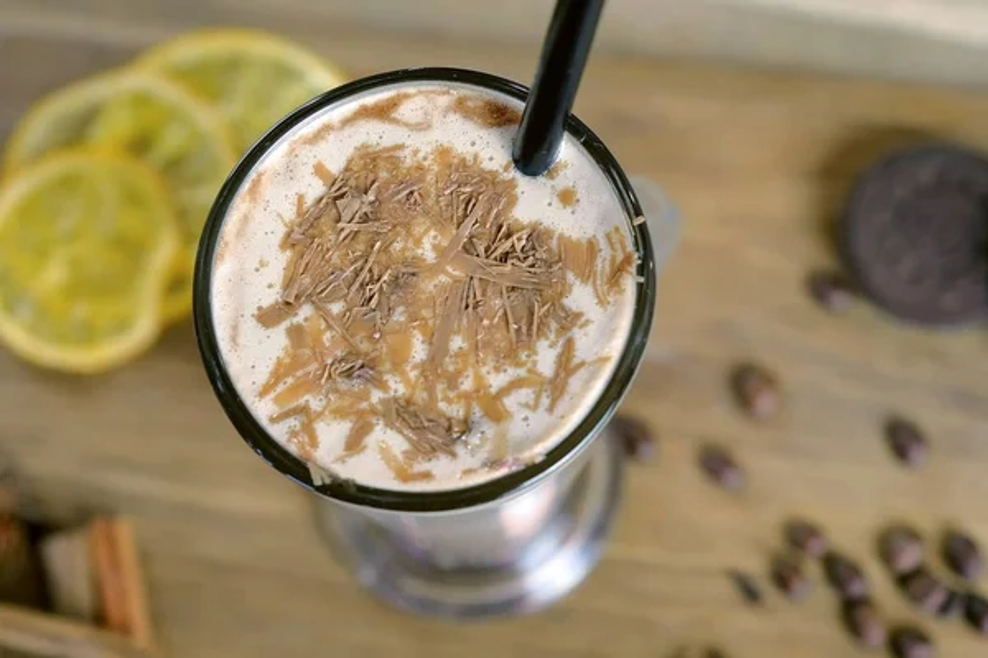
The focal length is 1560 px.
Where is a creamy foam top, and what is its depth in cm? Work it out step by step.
Position in the image: (534, 206)
Edge pixels: (234, 199), (613, 364)
Apparent size = √((613 - 234)² + (364 - 199)²) = 413 px
Real size ≈ 7.1 cm
Depth = focal length × real size / apparent size = 1560 × 7.1 / 413 = 26.8 cm
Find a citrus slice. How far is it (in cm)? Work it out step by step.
Position in the image: (244, 76)
Edge pixels: (142, 56), (341, 83)
Apparent size = √((341 - 142)² + (83 - 56)²) = 201 px
Real size ≈ 4.9 cm
Depth = focal length × real size / apparent size = 1560 × 4.9 / 201 = 38.0 cm
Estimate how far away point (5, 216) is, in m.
0.37
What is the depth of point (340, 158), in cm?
27.4
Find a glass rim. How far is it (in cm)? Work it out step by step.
Position in the image: (420, 495)
Edge pixels: (193, 308), (651, 321)
Apparent size = √((651 - 193)² + (321 - 308)²) = 458 px
Real size ≈ 7.6 cm
Depth = focal length × real size / apparent size = 1560 × 7.6 / 458 = 25.9 cm
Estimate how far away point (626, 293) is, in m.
0.26
